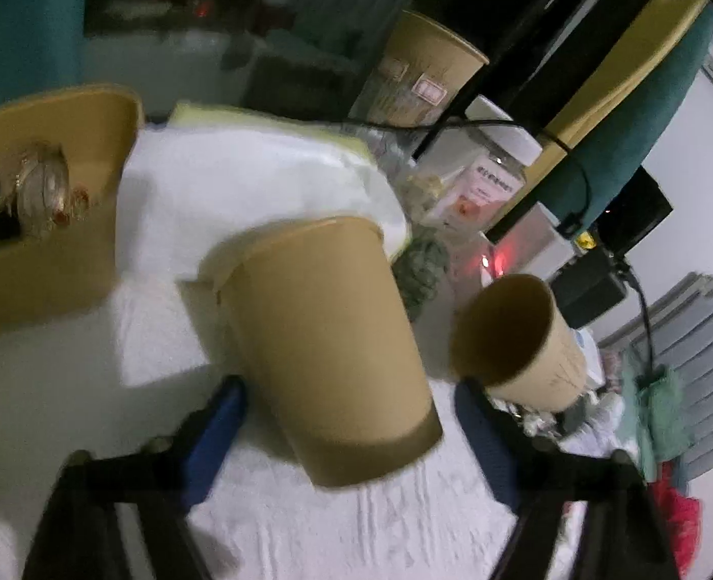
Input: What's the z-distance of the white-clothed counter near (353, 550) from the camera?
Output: 99 mm or so.
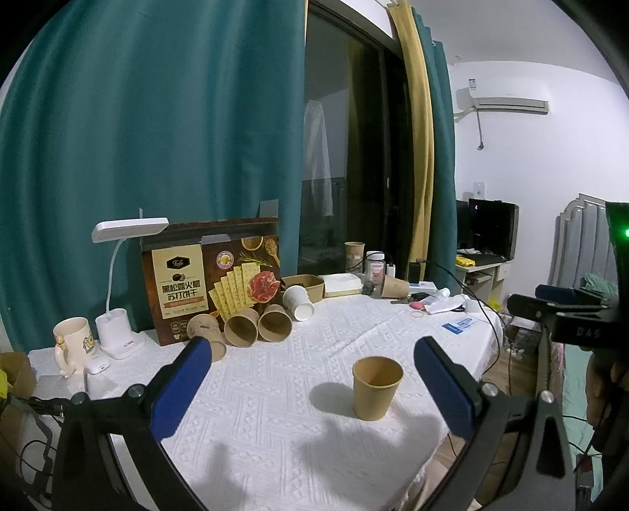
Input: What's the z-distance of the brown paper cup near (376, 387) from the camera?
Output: 267 mm or so.
